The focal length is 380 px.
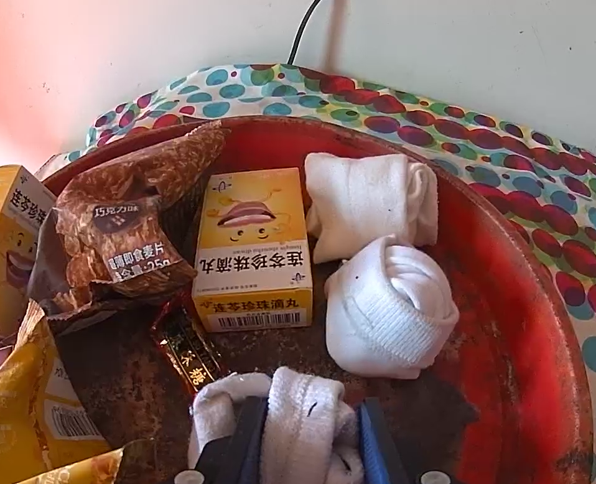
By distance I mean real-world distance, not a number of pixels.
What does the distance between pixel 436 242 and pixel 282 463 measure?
0.490ft

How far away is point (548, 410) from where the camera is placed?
0.12 metres

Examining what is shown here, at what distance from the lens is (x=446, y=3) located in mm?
280

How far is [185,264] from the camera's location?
0.409 ft

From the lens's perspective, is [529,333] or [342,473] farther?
[529,333]

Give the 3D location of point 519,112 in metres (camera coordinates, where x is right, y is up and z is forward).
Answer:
(0.215, 0.138, 0.321)

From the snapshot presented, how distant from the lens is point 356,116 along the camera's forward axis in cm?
31.8

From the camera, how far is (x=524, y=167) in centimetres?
26.9

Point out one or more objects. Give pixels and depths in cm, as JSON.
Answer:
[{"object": "yellow bag", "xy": [18, 447], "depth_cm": 8.8}, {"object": "brown snack packet", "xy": [118, 243], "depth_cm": 13.0}, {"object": "round red tray", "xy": [534, 311], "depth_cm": 14.6}, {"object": "rolled white sock", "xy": [302, 454], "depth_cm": 9.0}]

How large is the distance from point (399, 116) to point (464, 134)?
5.9 centimetres

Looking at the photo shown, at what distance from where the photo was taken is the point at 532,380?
0.14 m

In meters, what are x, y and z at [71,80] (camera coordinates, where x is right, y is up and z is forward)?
(-0.345, 0.264, 0.479)

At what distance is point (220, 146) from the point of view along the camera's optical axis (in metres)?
0.19

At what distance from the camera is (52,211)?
138 mm

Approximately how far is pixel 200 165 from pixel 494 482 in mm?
198

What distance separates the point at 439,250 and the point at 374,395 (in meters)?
0.09

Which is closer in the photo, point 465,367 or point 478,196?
point 465,367

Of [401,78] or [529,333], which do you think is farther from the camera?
[401,78]
